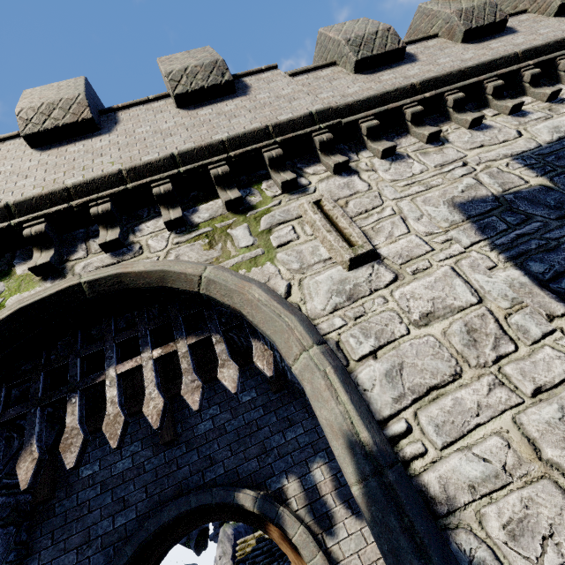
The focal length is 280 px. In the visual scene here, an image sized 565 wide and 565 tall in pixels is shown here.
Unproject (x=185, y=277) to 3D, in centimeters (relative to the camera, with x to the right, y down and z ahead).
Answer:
(-127, -6, 371)

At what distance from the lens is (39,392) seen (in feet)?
12.5

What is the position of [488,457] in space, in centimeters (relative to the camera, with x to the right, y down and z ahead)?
(179, 152, 245)

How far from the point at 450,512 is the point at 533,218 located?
3991 millimetres

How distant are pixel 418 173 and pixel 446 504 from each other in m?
4.64

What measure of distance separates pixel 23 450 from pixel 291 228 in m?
4.44

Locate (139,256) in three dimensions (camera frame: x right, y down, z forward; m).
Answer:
(-2.18, -0.40, 4.30)

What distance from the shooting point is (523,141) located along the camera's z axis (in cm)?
517

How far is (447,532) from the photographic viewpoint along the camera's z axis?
2.20 meters

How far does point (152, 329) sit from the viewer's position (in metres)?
4.26

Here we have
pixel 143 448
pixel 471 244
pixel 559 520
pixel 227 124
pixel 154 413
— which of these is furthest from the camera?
pixel 227 124

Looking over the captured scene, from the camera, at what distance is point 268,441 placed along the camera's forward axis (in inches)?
193

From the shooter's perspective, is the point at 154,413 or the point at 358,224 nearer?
the point at 154,413

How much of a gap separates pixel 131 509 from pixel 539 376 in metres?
5.91

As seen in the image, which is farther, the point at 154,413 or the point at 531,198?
the point at 531,198

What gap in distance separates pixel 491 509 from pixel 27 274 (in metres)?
6.20

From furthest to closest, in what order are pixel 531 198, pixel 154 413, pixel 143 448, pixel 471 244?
pixel 143 448
pixel 531 198
pixel 471 244
pixel 154 413

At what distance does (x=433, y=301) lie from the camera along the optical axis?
339 cm

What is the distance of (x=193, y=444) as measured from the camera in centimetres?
500

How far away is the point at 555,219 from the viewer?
158 inches

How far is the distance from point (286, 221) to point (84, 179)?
3436 millimetres

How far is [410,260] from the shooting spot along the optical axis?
3.77 m

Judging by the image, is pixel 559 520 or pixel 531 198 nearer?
pixel 559 520
